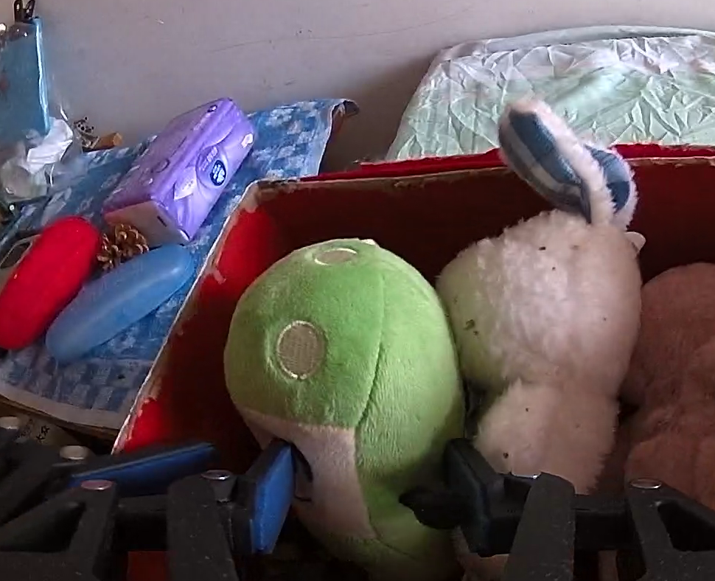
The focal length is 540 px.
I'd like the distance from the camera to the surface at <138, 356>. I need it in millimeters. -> 406
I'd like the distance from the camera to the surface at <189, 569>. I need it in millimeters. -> 62
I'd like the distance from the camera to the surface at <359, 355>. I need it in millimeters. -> 136
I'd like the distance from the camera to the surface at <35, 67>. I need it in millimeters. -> 651
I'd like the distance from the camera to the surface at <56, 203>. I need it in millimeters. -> 705
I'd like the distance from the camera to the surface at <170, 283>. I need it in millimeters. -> 429
